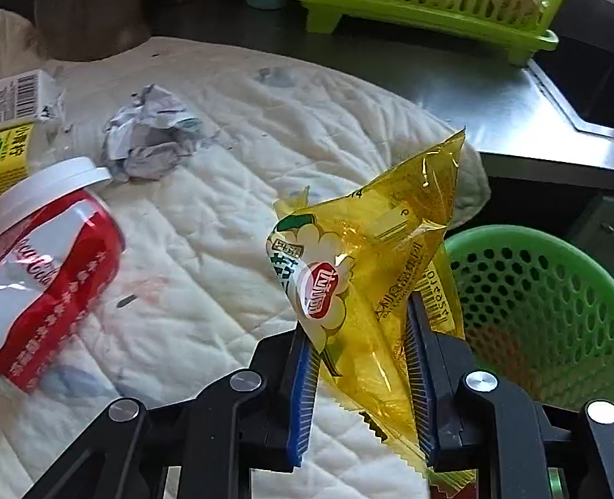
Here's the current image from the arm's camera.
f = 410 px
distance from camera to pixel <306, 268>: 10.0 centimeters
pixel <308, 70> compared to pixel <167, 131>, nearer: pixel <167, 131>
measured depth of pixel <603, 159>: 37.6 centimeters
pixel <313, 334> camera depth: 9.6 centimeters
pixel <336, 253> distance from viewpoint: 10.1 centimeters
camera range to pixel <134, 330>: 21.2 centimeters
